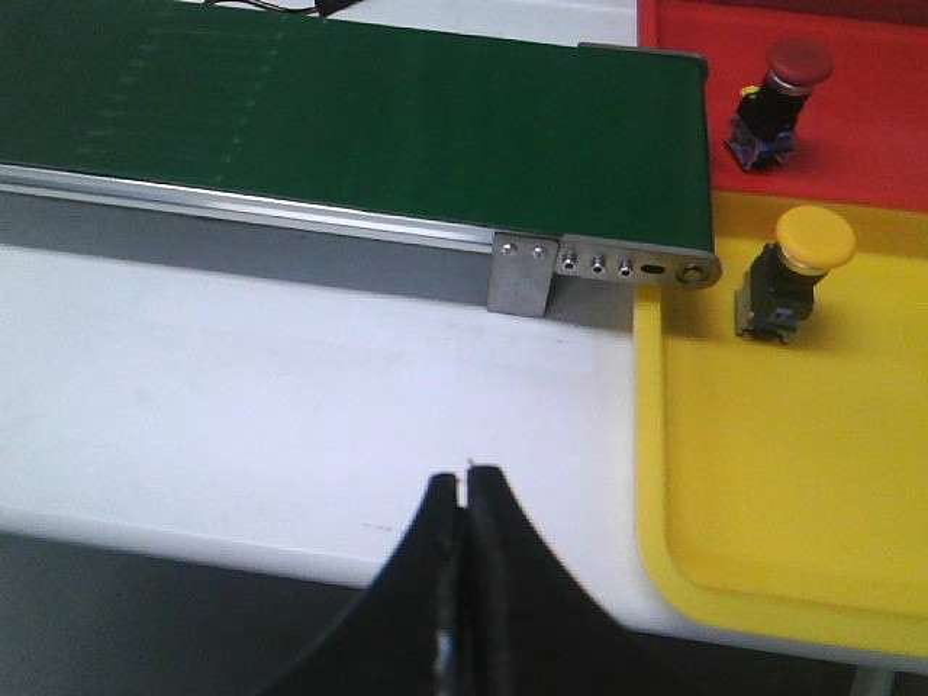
In gripper coordinates, the offset from the fingertips to the red button seen at (801, 61) is 0.19 metres to the right, 0.07 metres up and 0.35 metres forward.
The yellow cap seen at (817, 238) lies to the gripper's right.
Measured along the approach axis, the fingertips are short of the yellow tray seen at (785, 453) by 0.22 metres.
